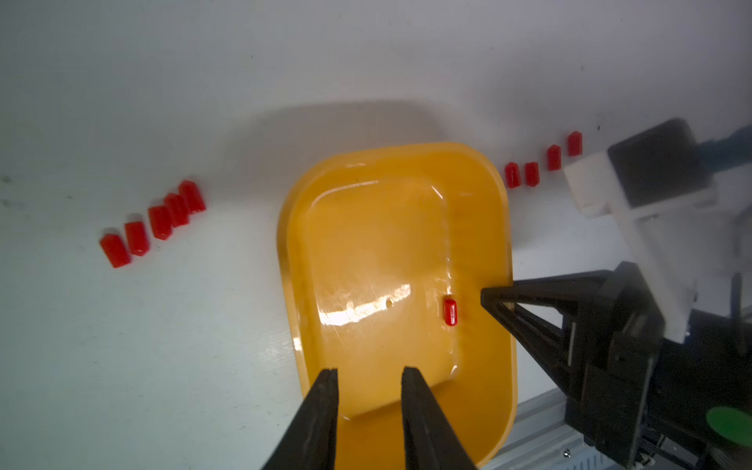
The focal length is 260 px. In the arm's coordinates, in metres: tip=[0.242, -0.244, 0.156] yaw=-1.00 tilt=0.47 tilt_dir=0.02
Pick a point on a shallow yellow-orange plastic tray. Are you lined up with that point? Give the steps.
Shallow yellow-orange plastic tray: at (393, 235)
Where the gripper would land: (331, 280)
Error right in the picture ≈ 0.057 m
Error up in the picture ≈ 0.036 m
Picture right, in the arm's axes = (cos(yaw), sin(yaw)) = (cos(-1.00), sin(-1.00)) = (0.540, -0.841)
Picture up, in the arm's axes = (-sin(yaw), cos(yaw)) = (0.841, 0.540)
Move = error right × picture right + error up × picture up = 0.057 × (0.540, -0.841) + 0.036 × (0.841, 0.540) = (0.061, -0.028) m
New position = tip + move = (0.242, -0.244) + (0.061, -0.028) = (0.303, -0.272) m
Distance to move = √(0.061² + (-0.028)²) = 0.067 m
Lined up (within 0.02 m)? 0.067 ≥ 0.02, so no
